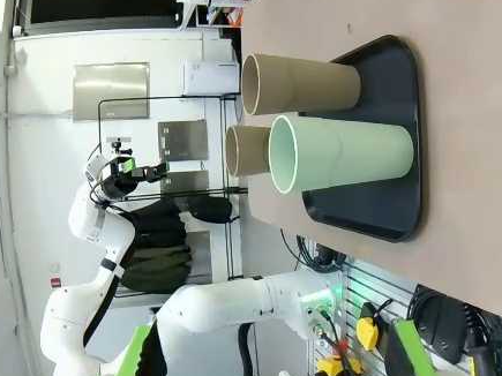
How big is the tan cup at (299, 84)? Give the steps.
Actual size ≈ 17.1 cm
Opposite edges: (241, 84), (360, 84)
Size in the image = 360 - 241 = 119 px
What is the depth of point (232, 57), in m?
4.336
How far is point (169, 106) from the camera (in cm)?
420.0
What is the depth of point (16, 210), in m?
3.832
